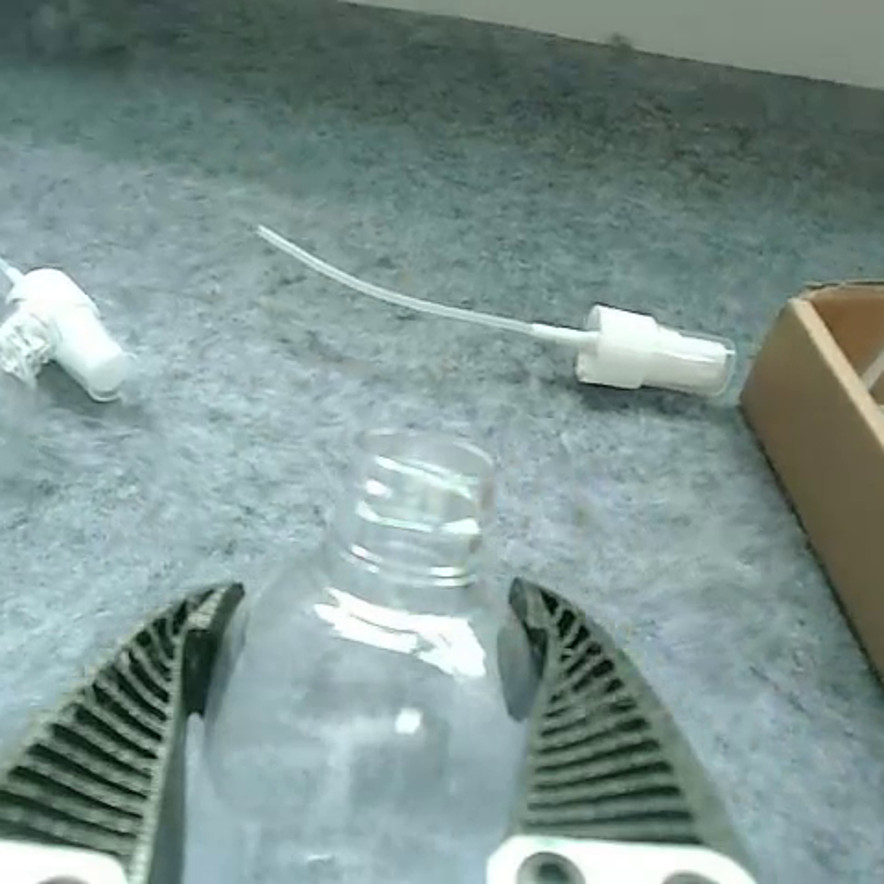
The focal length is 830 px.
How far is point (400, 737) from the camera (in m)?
0.10
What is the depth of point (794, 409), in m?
0.22
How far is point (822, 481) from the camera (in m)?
0.21
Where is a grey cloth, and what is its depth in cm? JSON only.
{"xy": [514, 174], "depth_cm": 32.9}
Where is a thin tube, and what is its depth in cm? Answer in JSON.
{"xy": [544, 332], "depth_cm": 25.7}
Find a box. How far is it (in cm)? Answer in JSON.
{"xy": [833, 450], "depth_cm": 20.9}
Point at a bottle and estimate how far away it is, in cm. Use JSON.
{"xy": [363, 765], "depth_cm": 9.9}
